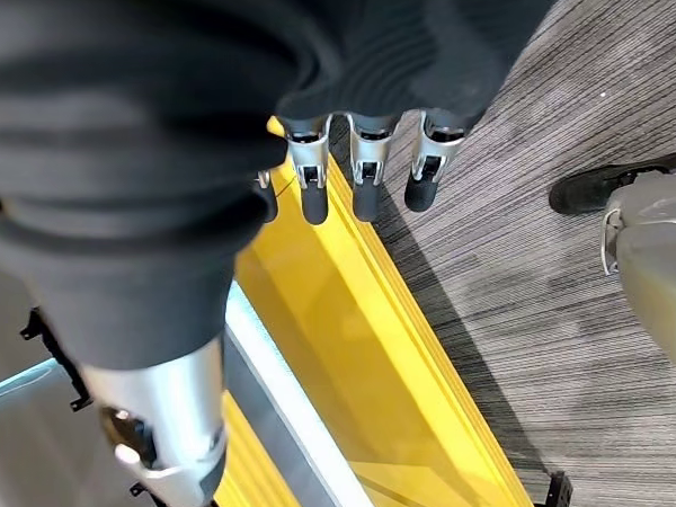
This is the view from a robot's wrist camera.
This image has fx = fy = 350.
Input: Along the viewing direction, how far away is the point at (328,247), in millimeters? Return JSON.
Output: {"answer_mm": 631}
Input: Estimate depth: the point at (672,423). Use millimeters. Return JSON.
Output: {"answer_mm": 595}
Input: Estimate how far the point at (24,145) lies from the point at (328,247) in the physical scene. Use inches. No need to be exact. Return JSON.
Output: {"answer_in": 23}
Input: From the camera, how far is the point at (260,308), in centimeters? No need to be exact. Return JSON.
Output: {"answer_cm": 84}
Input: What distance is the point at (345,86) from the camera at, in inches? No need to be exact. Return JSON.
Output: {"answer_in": 3}
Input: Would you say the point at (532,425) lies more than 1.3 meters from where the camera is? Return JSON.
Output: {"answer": false}
